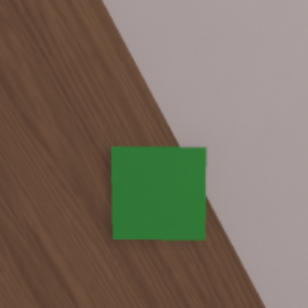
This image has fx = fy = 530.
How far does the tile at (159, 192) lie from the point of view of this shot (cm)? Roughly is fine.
Depth: 42 centimeters.

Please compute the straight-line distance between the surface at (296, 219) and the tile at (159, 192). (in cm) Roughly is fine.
About 11 centimeters.

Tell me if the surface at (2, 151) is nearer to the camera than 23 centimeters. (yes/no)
no

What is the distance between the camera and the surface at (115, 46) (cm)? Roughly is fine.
It's roughly 42 centimeters from the lens.

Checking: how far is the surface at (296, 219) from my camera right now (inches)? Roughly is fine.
Roughly 17 inches.

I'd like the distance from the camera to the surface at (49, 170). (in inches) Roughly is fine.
Around 17 inches.

